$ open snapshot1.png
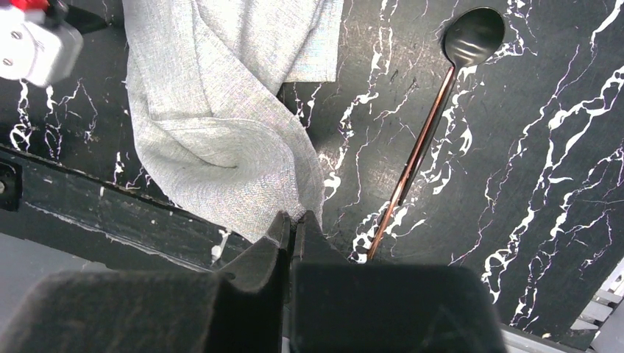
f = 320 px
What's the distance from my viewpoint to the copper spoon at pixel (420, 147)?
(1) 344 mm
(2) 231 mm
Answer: (1) 344 mm
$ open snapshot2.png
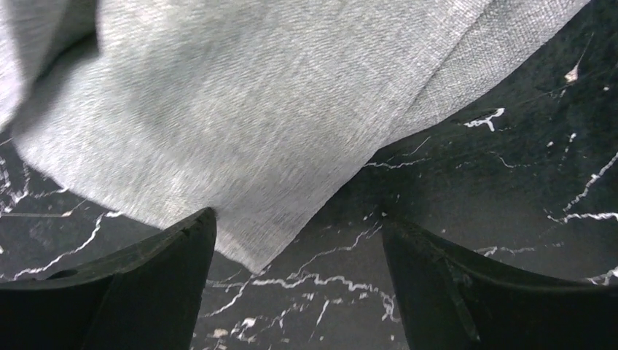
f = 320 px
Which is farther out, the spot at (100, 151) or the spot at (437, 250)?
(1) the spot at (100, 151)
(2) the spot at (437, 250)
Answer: (1) the spot at (100, 151)
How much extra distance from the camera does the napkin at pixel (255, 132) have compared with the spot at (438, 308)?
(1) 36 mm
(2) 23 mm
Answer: (1) 36 mm
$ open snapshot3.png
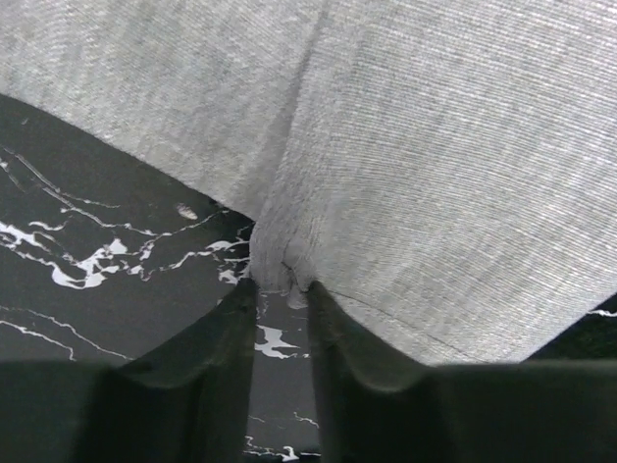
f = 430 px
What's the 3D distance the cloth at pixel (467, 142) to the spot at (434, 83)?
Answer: 20 mm
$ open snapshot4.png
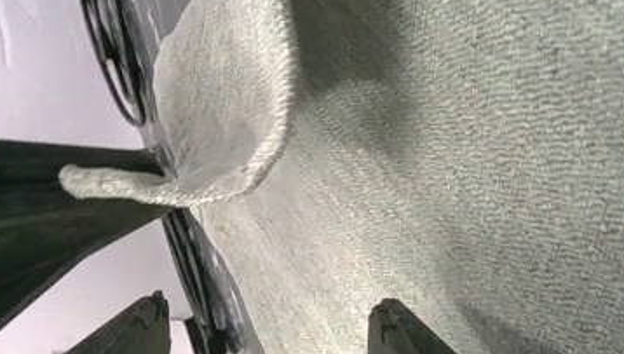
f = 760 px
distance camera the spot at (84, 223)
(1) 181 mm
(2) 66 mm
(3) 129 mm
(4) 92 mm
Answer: (1) 181 mm
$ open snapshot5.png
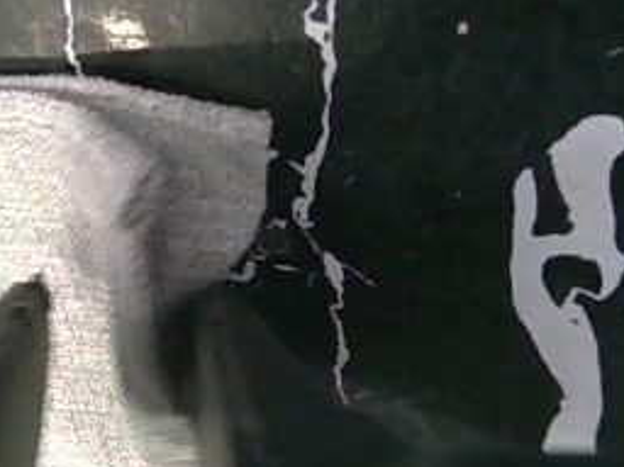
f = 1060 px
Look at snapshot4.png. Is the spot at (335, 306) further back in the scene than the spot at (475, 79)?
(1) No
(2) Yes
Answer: (2) Yes
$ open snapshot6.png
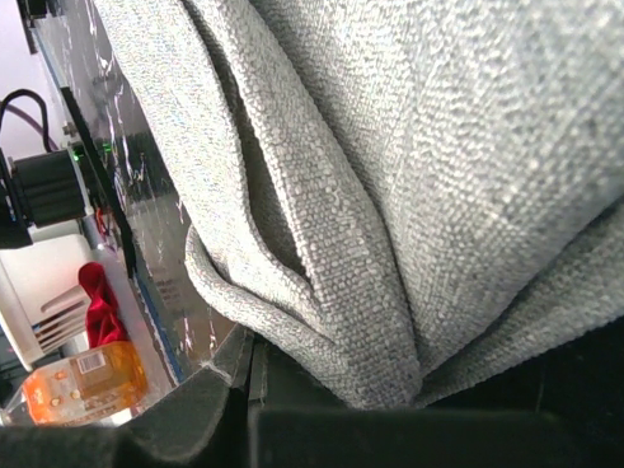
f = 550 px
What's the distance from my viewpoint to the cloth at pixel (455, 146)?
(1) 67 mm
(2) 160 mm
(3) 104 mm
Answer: (1) 67 mm
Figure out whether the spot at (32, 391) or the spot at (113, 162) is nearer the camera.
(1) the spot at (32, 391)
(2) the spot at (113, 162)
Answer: (2) the spot at (113, 162)
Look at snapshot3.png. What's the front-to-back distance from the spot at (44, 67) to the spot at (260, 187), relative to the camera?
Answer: 25 mm
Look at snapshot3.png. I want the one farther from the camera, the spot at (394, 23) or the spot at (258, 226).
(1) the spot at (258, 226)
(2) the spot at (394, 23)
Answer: (1) the spot at (258, 226)
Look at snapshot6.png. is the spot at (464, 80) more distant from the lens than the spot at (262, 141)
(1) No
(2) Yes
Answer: (1) No
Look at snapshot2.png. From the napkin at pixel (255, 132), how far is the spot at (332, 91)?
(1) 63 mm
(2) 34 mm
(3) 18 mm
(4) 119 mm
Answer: (2) 34 mm
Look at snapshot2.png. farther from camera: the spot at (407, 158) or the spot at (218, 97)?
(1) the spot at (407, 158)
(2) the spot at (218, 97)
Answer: (1) the spot at (407, 158)
